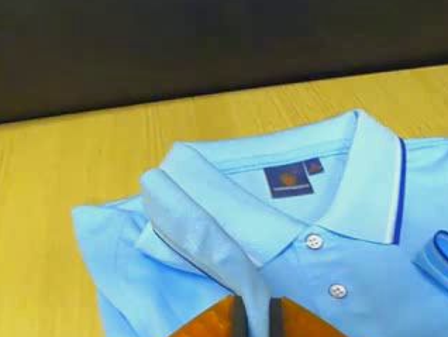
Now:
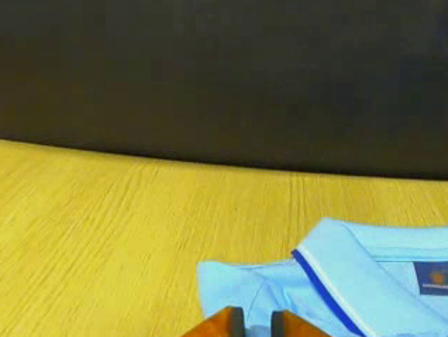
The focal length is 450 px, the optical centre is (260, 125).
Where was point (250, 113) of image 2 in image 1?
[88, 64]
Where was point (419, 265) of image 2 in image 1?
[269, 171]
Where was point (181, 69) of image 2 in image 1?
[16, 39]
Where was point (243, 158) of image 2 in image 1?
[95, 105]
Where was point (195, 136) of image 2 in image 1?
[47, 95]
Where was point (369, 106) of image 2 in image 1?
[196, 35]
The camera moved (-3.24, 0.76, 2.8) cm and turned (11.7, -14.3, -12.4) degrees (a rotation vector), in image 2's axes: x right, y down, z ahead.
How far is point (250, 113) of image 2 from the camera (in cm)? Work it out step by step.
Same point in image 1: (88, 64)
Lens distortion: too large to triangulate
Depth ≈ 32.4 cm
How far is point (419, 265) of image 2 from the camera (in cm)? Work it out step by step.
Same point in image 1: (269, 171)
Lens distortion: too large to triangulate
Depth ≈ 24.9 cm
